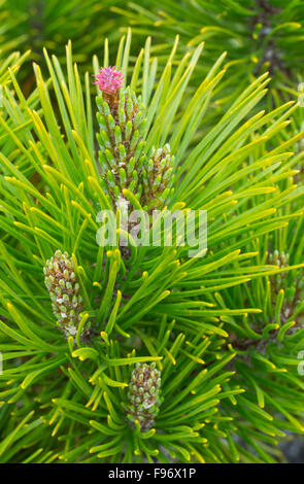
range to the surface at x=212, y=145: 8.7 inches
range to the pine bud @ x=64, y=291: 8.2 inches
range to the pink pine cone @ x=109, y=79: 7.8 inches
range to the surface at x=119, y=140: 8.2 inches
